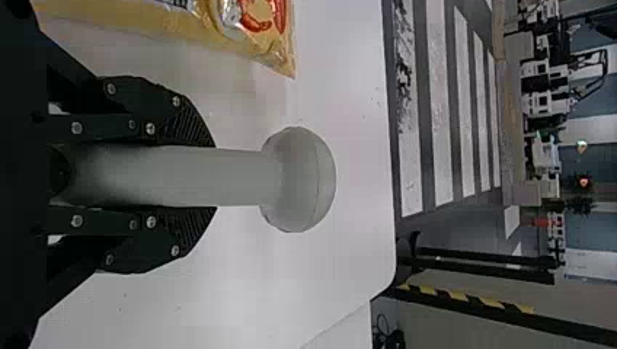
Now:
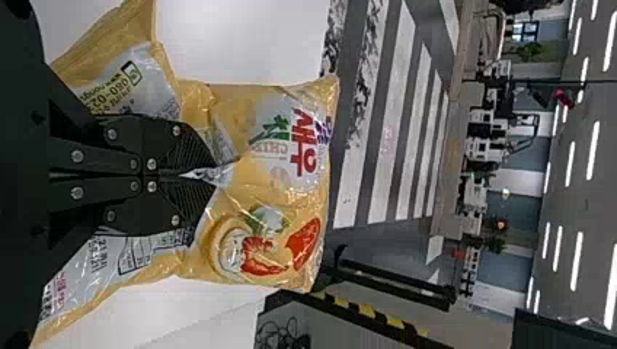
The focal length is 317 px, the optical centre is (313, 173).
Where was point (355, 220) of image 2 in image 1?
[423, 204]
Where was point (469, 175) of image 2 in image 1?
[534, 134]
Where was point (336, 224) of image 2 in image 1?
[405, 212]
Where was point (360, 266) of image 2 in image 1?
[439, 252]
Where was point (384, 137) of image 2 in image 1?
[434, 113]
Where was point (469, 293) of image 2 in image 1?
[561, 262]
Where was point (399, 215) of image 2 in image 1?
[466, 192]
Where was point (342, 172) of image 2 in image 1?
[400, 158]
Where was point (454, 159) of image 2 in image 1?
[514, 121]
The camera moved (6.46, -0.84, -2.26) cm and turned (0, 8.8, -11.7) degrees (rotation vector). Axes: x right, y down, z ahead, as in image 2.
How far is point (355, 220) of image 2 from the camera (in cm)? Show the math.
Match in image 1: (423, 204)
Lens distortion: small
With the camera's turn undone = (423, 204) rotated by (0, -8.8, 11.7) degrees = (363, 219)
Parallax in x = 363 − 355 = 8 px, too small to triangulate
Depth ≈ 279.1 cm
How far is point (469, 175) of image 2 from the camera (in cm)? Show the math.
Match in image 1: (534, 134)
Lens distortion: small
With the camera's turn undone = (534, 134) rotated by (0, -8.8, 11.7) degrees = (471, 174)
Parallax in x = 471 − 469 = 2 px, too small to triangulate
Depth ≈ 818.4 cm
